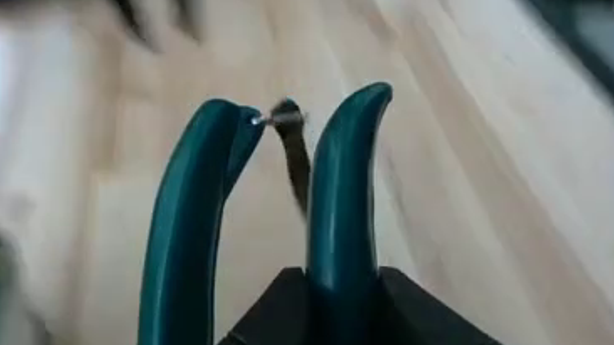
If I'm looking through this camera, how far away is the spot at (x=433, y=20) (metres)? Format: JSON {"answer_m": 0.398}
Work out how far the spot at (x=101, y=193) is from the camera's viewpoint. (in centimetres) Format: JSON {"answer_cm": 33.6}
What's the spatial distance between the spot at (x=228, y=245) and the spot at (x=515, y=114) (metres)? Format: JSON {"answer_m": 0.180}
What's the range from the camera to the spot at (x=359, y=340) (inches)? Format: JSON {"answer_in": 3.5}
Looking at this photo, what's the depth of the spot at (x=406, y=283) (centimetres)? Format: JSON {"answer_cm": 9.6}
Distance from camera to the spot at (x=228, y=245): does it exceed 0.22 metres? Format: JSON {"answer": true}
